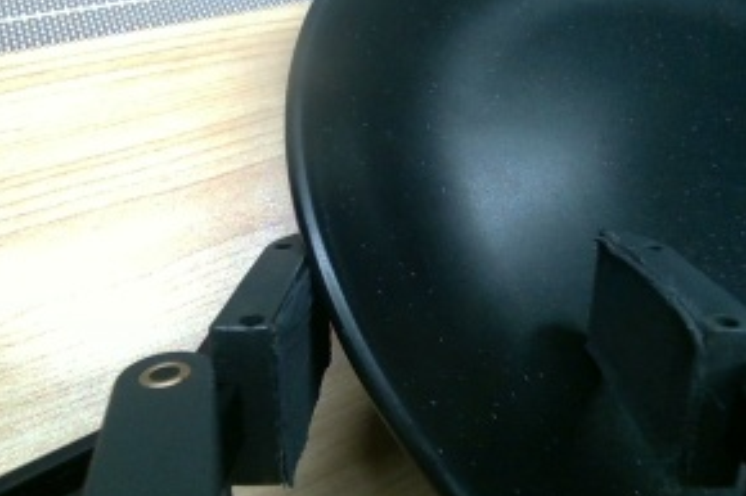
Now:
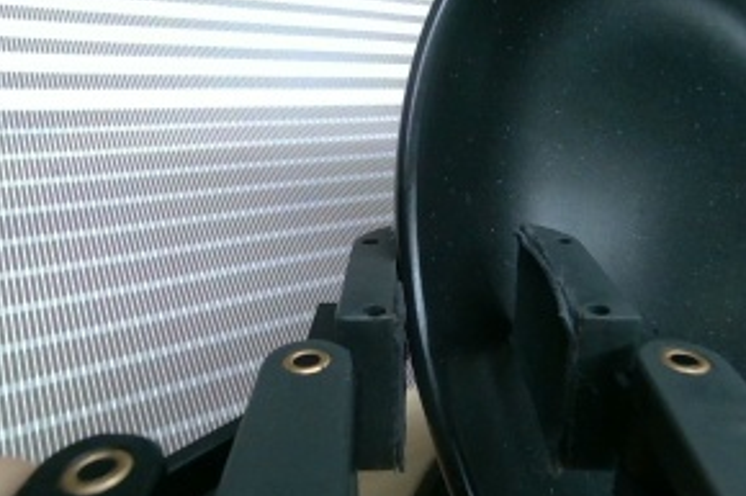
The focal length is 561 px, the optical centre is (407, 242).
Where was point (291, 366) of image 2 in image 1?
on the gripper
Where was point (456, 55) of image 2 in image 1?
moved
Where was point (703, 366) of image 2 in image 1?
on the gripper
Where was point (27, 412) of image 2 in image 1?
out of view
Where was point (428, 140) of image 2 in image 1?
moved
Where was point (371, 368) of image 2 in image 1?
on the gripper
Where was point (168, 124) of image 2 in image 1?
out of view
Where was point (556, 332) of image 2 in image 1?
on the gripper
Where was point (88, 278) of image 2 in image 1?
out of view
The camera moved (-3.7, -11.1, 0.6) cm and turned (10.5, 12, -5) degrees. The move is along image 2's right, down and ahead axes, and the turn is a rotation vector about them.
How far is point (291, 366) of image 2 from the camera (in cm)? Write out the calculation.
Same point in image 1: it moves with the camera, so can't triangulate
Depth by eye: about 6.7 cm
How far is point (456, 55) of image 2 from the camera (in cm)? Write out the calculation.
Same point in image 1: it moved, so can't triangulate
Depth by eye: about 10.4 cm
